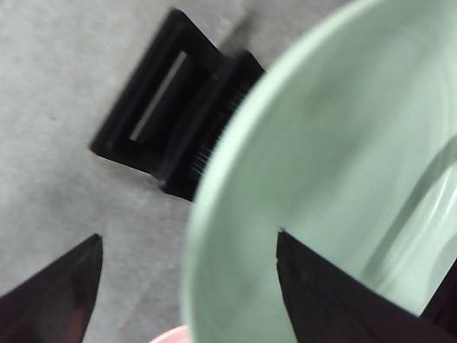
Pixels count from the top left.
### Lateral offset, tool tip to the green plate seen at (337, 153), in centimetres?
Approximately 6 cm to the right.

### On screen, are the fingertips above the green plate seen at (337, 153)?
No.

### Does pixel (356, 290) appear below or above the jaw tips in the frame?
Pixel (356, 290) appears below the jaw tips in the frame.

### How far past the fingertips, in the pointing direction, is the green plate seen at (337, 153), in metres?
Around 0.05 m to go.

